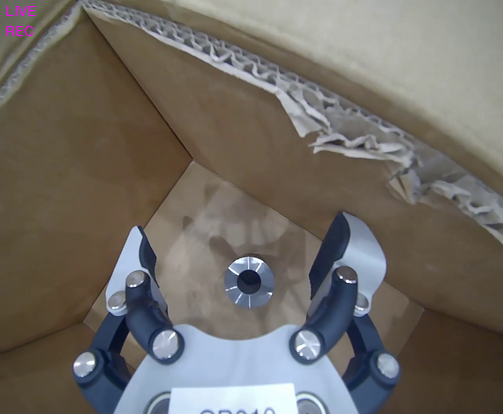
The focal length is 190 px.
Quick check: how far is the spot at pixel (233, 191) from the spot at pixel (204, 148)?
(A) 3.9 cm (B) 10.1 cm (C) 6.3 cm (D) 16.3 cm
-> (C) 6.3 cm
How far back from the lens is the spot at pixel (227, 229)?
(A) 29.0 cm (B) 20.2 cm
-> (B) 20.2 cm
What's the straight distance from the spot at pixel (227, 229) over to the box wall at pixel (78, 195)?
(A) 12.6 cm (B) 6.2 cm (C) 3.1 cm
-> (A) 12.6 cm
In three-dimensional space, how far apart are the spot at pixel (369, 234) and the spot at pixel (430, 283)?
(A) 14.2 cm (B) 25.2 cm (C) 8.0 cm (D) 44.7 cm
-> (C) 8.0 cm
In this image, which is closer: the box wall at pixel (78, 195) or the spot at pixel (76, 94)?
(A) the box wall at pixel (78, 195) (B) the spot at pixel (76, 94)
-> (B) the spot at pixel (76, 94)
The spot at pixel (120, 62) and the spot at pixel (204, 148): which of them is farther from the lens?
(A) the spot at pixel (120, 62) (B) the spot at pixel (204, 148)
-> (B) the spot at pixel (204, 148)
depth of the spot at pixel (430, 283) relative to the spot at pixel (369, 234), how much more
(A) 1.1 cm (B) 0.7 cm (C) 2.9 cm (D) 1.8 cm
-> (C) 2.9 cm
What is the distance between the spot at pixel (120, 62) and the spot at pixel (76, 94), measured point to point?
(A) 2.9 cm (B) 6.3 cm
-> (A) 2.9 cm
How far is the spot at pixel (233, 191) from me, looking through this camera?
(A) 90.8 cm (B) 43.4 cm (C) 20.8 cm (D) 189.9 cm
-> (C) 20.8 cm
